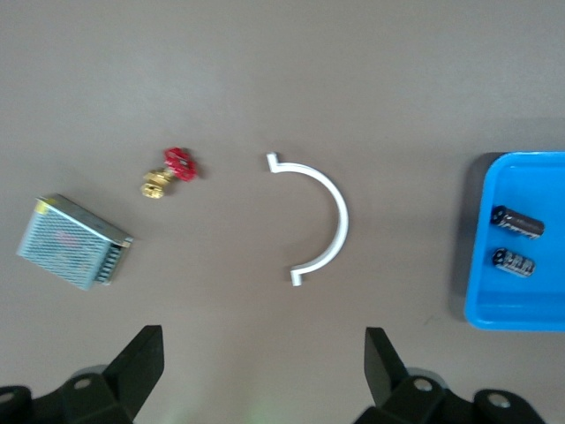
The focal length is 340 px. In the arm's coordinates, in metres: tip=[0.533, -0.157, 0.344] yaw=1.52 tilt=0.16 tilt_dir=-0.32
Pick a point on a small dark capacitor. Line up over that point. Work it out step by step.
Small dark capacitor: at (507, 218)
Where the gripper would land: (288, 202)
Gap right in the image ≈ 0.300 m
Gap up in the image ≈ -0.019 m
Image right, in the arm's axes = (cos(yaw), sin(yaw)) = (cos(1.52), sin(1.52)) = (0.051, 0.999)
Image up, in the arm's axes = (-sin(yaw), cos(yaw)) = (-0.999, 0.051)
Move = gap right · image right + gap up · image up = 0.300 · (0.051, 0.999) + (-0.019) · (-0.999, 0.051) = (0.034, 0.299) m
Target = tip + move = (0.533, -0.157) + (0.034, 0.299) = (0.567, 0.142) m
Length of the move = √(0.034² + 0.299²) = 0.301 m
Lined up before the move (within 0.02 m)? 0.301 ≥ 0.02, so no
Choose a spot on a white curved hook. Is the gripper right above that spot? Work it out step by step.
White curved hook: at (275, 167)
Where the gripper would land: (288, 202)
Gap right in the image ≈ -0.015 m
Gap up in the image ≈ 0.053 m
Image right, in the arm's axes = (cos(yaw), sin(yaw)) = (cos(1.52), sin(1.52)) = (0.051, 0.999)
Image up, in the arm's axes = (-sin(yaw), cos(yaw)) = (-0.999, 0.051)
Move = gap right · image right + gap up · image up = -0.015 · (0.051, 0.999) + 0.053 · (-0.999, 0.051) = (-0.054, -0.012) m
Target = tip + move = (0.533, -0.157) + (-0.054, -0.012) = (0.479, -0.169) m
Length of the move = √((-0.054)² + (-0.012)²) = 0.055 m
Lined up (within 0.02 m)? 0.055 ≥ 0.02, so no
